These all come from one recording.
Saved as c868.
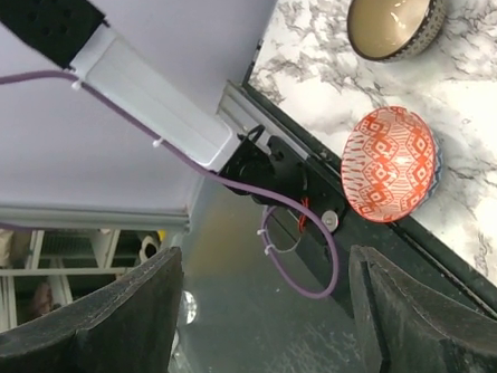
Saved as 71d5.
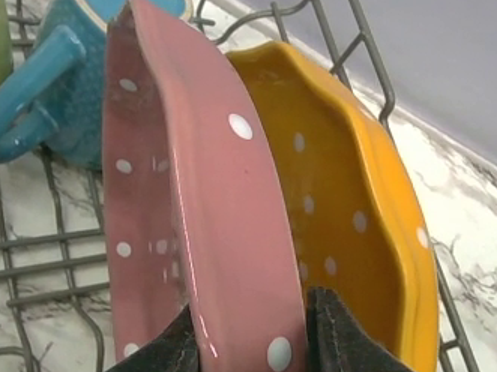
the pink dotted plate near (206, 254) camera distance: 109mm
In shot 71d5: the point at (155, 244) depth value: 264mm
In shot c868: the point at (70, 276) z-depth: 2722mm
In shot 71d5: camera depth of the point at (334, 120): 199mm
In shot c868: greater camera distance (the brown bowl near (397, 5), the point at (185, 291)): The point at (185, 291)
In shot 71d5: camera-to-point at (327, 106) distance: 191mm
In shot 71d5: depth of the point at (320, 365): 107mm
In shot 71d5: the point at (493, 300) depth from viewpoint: 416mm
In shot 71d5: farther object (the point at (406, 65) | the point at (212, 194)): The point at (406, 65)
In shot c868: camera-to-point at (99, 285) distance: 2852mm
